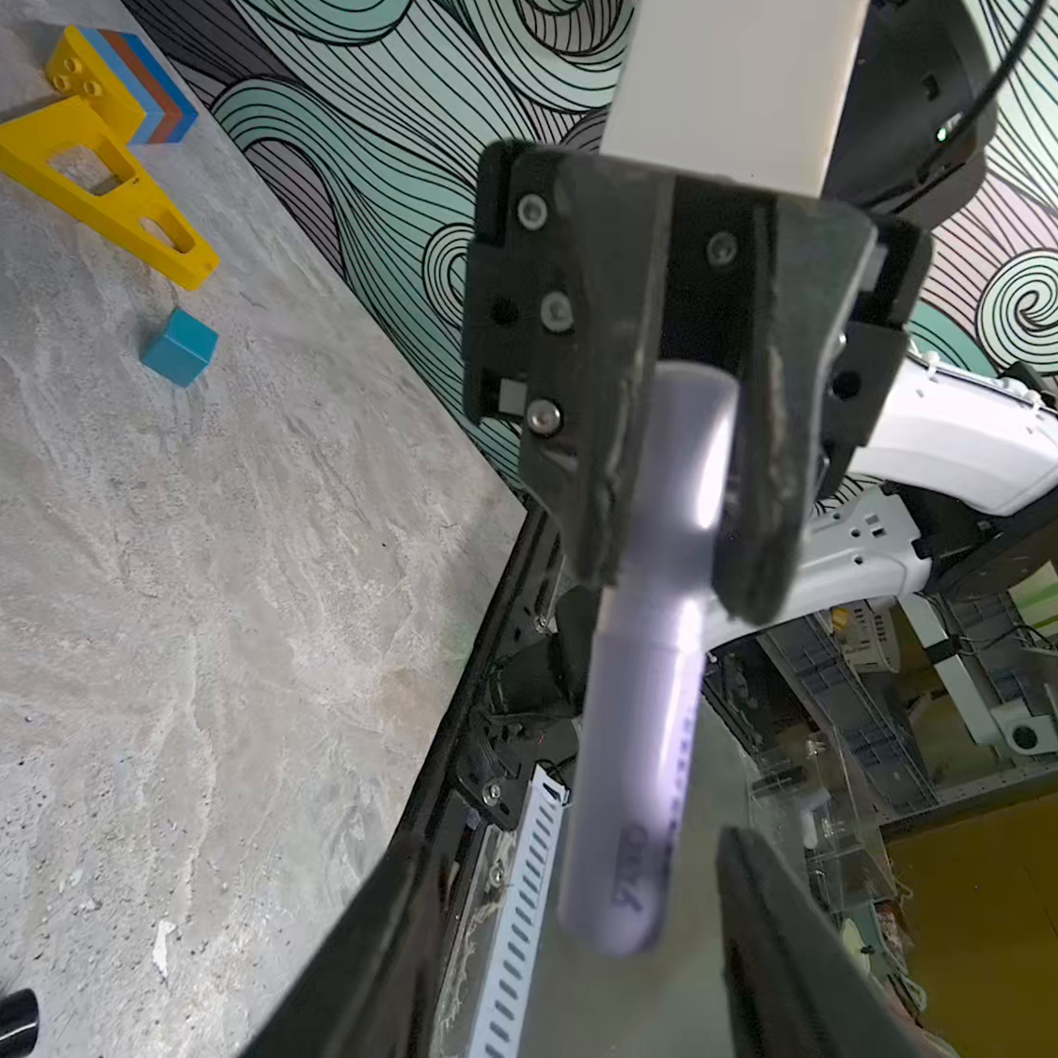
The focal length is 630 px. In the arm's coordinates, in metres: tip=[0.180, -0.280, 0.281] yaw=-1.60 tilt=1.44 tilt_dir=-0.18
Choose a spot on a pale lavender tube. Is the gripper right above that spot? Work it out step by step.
Pale lavender tube: at (631, 781)
Going straight down, the gripper lands at: (579, 863)
Offset right in the image ≈ -0.001 m
Offset up in the image ≈ 0.008 m
Image right, in the arm's axes = (cos(yaw), sin(yaw)) = (cos(-1.60), sin(-1.60)) = (-0.029, -1.000)
Image up, in the arm's axes = (-sin(yaw), cos(yaw)) = (1.000, -0.029)
Move = offset right × image right + offset up × image up = -0.001 × (-0.029, -1.000) + 0.008 × (1.000, -0.029) = (0.008, 0.001) m
Goal = tip + move = (0.180, -0.280) + (0.008, 0.001) = (0.188, -0.279) m
Distance to move = √(0.008² + 0.001²) = 0.008 m
Lined up (within 0.02 m)? 0.008 < 0.02, so yes
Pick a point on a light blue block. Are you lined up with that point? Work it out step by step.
Light blue block: at (180, 355)
Going straight down, the gripper lands at: (579, 863)
Offset right in the image ≈ -0.106 m
Offset up in the image ≈ 0.329 m
Image right, in the arm's axes = (cos(yaw), sin(yaw)) = (cos(-1.60), sin(-1.60)) = (-0.029, -1.000)
Image up, in the arm's axes = (-sin(yaw), cos(yaw)) = (1.000, -0.029)
Move = offset right × image right + offset up × image up = -0.106 × (-0.029, -1.000) + 0.329 × (1.000, -0.029) = (0.332, 0.096) m
Goal = tip + move = (0.180, -0.280) + (0.332, 0.096) = (0.512, -0.184) m
Distance to move = √(0.332² + 0.096²) = 0.346 m
Lined up (within 0.02 m)? 0.346 ≥ 0.02, so no
